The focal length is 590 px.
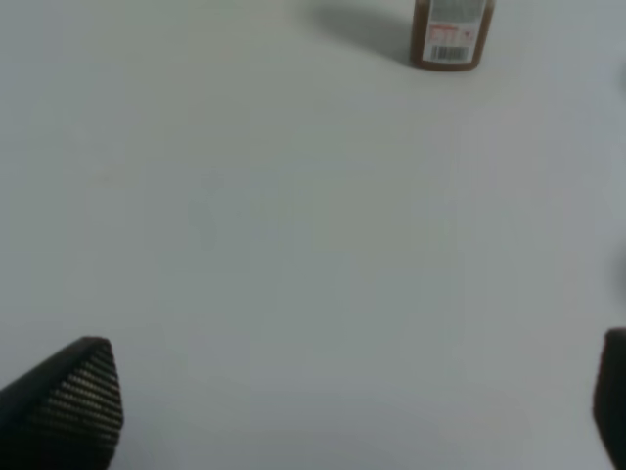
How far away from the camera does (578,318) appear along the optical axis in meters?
0.337

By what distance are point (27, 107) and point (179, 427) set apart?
11.58 inches

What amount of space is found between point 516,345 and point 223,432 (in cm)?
16.3

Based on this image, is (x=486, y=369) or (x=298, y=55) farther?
(x=298, y=55)

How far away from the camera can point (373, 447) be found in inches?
11.54

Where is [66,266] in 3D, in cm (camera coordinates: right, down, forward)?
(-15.0, 2.2, 36.6)

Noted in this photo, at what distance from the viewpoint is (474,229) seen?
379mm

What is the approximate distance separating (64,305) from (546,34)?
43.2 centimetres

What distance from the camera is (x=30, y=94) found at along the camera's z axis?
472 millimetres

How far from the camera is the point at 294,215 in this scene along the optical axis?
1.277ft

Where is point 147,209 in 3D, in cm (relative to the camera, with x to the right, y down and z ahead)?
(-10.9, -1.4, 39.5)

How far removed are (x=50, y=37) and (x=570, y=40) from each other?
1.457 feet

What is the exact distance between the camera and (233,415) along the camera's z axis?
0.305 metres

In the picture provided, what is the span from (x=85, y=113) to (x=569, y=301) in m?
0.364

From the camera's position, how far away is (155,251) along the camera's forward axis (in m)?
0.372

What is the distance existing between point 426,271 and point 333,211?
7.4cm

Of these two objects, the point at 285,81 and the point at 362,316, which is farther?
the point at 285,81

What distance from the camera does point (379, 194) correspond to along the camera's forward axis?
15.72 inches

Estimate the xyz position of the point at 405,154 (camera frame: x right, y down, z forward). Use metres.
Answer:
(0.066, -0.054, 0.422)

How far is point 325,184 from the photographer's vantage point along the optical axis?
406 mm
